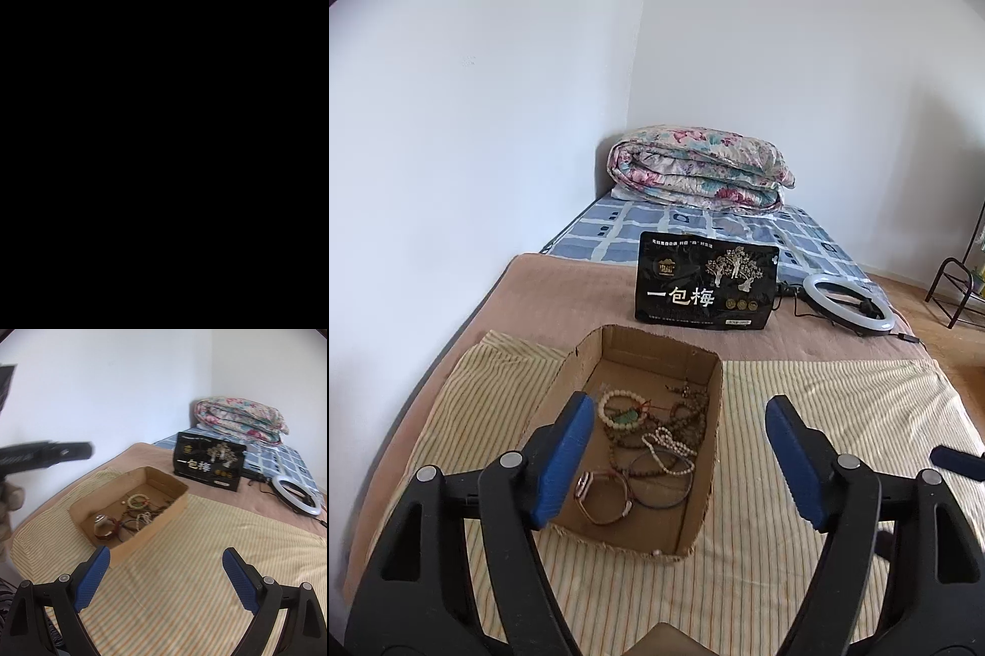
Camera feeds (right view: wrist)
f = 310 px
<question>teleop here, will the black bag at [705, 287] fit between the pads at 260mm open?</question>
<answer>Yes</answer>
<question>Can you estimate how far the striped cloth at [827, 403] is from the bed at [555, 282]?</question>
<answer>About 536mm</answer>
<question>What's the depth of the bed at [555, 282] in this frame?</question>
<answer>About 585mm</answer>
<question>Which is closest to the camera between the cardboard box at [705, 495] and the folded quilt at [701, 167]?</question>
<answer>The cardboard box</answer>
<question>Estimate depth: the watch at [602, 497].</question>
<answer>About 268mm</answer>
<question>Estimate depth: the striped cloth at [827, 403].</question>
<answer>About 419mm</answer>
